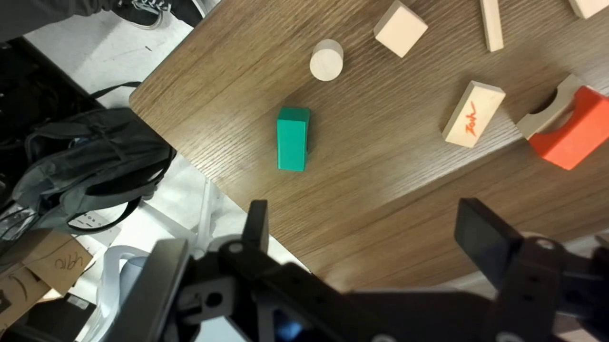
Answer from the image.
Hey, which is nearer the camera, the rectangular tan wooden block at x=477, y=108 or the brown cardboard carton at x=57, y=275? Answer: The rectangular tan wooden block sits closer.
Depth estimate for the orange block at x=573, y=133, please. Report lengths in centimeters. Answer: I'd say 28.2 centimeters.
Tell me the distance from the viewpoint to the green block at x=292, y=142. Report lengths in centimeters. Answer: That's 34.8 centimeters.
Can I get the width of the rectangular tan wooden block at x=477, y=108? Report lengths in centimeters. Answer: Probably around 3.5 centimeters.
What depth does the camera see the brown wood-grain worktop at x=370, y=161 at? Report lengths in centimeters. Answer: Estimated at 38.8 centimeters.
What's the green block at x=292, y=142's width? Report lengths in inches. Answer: Approximately 1.2 inches.
